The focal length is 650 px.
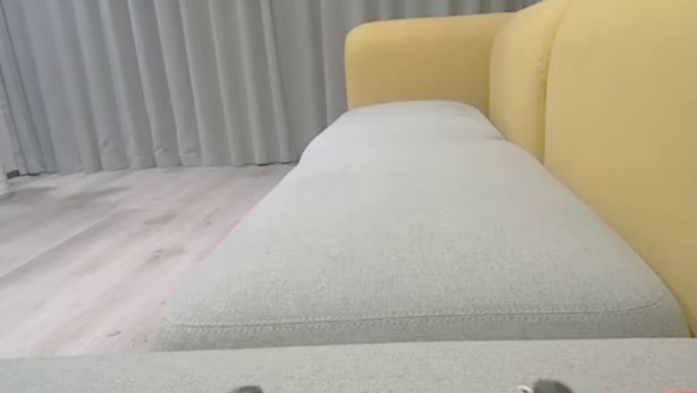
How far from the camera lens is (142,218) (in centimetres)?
268.5

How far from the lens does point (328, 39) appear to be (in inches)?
147.62

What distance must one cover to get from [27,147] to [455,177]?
11.687 feet

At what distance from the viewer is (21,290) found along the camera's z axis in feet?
6.181

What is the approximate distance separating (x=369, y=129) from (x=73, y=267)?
3.298ft

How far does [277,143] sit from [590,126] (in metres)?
2.810

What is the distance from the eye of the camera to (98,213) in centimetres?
285.2

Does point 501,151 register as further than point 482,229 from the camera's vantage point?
Yes

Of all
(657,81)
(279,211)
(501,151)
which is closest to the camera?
(657,81)

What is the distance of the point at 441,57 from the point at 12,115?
8.395ft

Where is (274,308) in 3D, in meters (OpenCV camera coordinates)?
(-0.074, 0.111, 0.648)

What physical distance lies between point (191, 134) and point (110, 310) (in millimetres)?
2342

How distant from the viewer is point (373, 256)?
719mm

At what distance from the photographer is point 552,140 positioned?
5.043ft

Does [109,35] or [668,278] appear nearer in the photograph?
[668,278]

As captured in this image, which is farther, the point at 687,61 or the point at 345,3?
the point at 345,3

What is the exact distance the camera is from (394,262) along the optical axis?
2.298 ft

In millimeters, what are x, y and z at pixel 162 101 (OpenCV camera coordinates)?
(-1025, -502, 3896)

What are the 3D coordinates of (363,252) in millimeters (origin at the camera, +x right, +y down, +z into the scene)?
(16, 61, 730)

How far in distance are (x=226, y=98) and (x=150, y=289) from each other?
2.165m

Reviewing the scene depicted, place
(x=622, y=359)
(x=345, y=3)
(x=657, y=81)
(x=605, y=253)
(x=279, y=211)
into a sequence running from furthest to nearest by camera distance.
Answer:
(x=345, y=3)
(x=279, y=211)
(x=657, y=81)
(x=605, y=253)
(x=622, y=359)

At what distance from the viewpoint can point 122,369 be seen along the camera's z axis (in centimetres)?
45.2

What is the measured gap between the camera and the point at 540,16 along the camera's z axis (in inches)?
73.05
